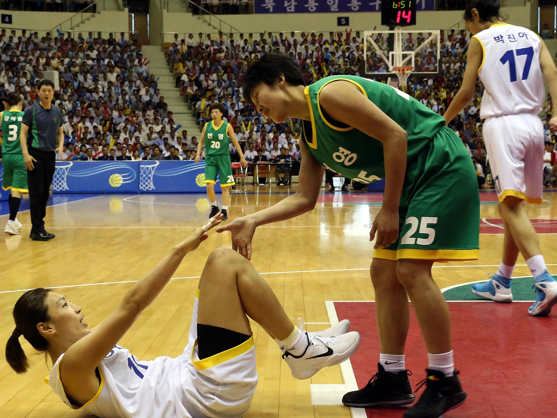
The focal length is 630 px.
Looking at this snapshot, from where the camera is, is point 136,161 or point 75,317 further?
point 136,161

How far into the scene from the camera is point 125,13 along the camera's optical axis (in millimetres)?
25581

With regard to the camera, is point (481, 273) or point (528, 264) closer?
point (528, 264)

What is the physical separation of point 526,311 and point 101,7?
2503 cm

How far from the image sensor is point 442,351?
238cm

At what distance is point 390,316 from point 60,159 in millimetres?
15805

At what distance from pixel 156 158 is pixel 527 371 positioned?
53.2ft

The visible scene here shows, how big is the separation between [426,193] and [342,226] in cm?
653

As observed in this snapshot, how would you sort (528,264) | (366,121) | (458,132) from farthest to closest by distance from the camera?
(458,132) > (528,264) > (366,121)

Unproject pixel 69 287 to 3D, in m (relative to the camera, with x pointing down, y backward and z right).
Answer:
(0.61, -4.87, -1.64)

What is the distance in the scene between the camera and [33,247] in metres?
7.13

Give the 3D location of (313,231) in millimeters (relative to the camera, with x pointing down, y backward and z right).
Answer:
(296, -8482, 470)

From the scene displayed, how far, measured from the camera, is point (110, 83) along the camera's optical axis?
74.4ft

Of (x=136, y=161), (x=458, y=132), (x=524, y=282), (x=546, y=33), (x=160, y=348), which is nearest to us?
(x=160, y=348)

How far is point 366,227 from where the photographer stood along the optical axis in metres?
8.83

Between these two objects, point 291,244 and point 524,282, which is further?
point 291,244

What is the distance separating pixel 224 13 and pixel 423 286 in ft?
82.2

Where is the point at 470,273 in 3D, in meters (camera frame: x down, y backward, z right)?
(0.53, -5.32, 1.61)

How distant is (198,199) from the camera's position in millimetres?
14360

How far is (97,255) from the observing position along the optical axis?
21.4 feet

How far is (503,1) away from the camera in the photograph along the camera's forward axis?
24.8 metres

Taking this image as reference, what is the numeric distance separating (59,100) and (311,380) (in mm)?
20234

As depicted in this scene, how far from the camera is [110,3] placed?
25.9 m
